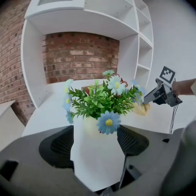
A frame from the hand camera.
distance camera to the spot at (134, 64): 38.3 centimeters
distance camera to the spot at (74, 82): 48.0 centimeters
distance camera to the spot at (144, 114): 25.1 centimeters
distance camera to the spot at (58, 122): 19.5 centimeters
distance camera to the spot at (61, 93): 42.8 centimeters
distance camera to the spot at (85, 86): 51.6 centimeters
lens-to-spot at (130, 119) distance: 23.4 centimeters
